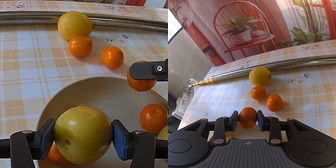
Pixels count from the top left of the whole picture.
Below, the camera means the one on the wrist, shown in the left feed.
How wide should I open the fingers to get around the yellow-green fruit at <82, 134>?
Options: 2 cm | 1 cm | 8 cm | 4 cm
4 cm
which one is more distant the pale bowl at <111, 98> or the yellow-green fruit at <82, 134>
Options: the pale bowl | the yellow-green fruit
the pale bowl
